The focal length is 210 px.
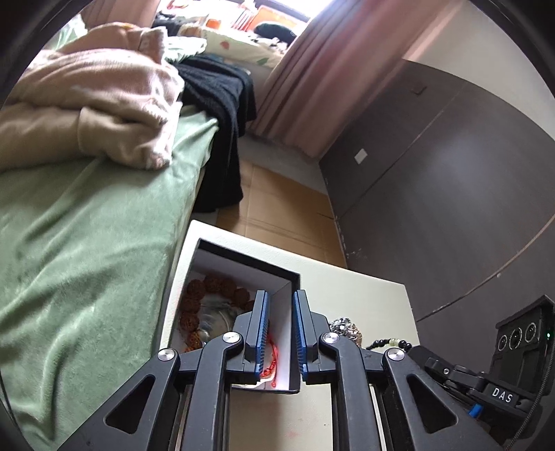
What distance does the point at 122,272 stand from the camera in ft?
0.569

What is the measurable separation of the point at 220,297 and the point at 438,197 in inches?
34.90

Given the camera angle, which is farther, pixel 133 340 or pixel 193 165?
pixel 193 165

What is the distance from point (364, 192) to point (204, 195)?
33.85 inches

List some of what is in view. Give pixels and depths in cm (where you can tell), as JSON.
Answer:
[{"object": "open black box", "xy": [242, 258], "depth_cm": 19.5}, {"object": "green bed", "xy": [69, 277]}, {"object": "table", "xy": [353, 288], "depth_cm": 33.0}]

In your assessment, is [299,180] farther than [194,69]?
Yes

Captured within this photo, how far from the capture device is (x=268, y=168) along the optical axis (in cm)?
129.0

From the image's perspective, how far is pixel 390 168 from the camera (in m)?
0.966

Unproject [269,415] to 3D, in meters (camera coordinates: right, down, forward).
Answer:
(-0.009, 0.174, 0.159)

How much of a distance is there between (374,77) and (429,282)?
1.323 m

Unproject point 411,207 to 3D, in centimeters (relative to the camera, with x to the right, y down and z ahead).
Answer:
(58.5, -14.8, 80.1)

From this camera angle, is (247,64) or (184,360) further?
(247,64)

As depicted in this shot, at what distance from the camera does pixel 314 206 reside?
1.283 m

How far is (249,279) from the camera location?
0.214 metres

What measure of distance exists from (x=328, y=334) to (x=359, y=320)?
0.826ft

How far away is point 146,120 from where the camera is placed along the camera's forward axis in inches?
9.41

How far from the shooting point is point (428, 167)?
0.745 metres

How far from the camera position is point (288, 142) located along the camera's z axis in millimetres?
1487
